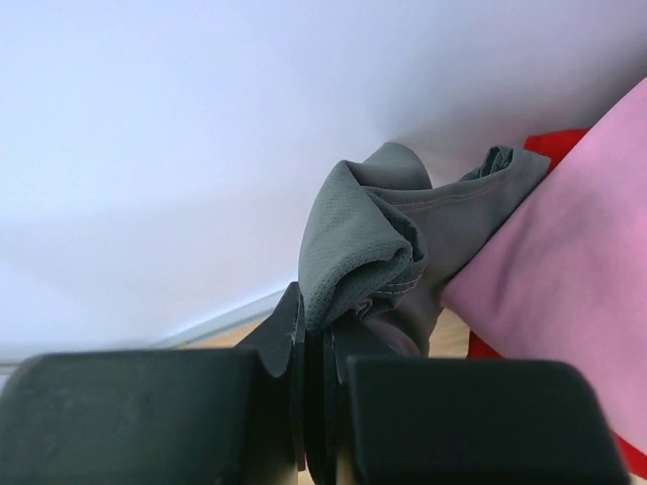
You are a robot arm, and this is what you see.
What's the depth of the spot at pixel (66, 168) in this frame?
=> 27.7 cm, roughly.
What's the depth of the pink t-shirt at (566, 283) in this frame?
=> 23.1 cm, roughly.
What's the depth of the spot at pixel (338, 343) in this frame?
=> 8.6 cm, roughly.
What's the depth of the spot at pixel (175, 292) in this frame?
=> 55.1 cm, roughly.
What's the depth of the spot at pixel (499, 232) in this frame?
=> 24.7 cm, roughly.
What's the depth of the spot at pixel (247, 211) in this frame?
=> 36.9 cm, roughly.
